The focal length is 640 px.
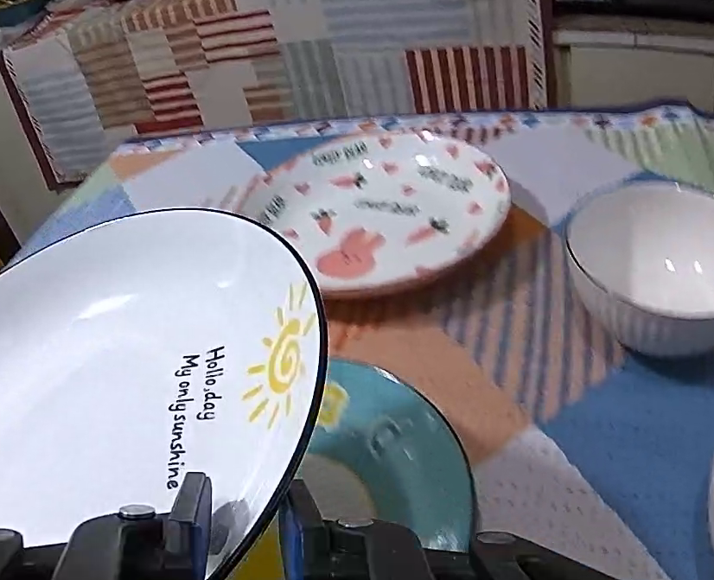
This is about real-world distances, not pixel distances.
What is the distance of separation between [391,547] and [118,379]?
0.467ft

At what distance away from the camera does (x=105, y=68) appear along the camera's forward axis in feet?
4.75

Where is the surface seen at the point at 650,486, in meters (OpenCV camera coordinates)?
(0.145, 0.089, 0.278)

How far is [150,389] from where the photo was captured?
19.3 centimetres

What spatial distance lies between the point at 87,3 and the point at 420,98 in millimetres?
993

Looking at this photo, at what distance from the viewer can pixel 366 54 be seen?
1290 mm

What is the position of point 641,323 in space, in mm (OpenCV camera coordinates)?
(141, 13, 295)

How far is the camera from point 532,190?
48.6 centimetres

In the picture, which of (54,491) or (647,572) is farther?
(647,572)

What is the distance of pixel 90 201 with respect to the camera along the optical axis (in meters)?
0.62

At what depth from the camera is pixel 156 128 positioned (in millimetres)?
1532

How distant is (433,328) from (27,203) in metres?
1.79

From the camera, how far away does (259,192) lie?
0.50 metres

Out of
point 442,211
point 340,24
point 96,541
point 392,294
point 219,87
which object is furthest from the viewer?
point 219,87

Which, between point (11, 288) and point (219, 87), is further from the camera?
point (219, 87)

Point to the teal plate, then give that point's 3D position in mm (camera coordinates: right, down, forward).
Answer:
[387, 466], at (16, 83, 300)

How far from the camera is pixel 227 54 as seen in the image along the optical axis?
1363 millimetres

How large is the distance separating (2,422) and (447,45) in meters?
1.21
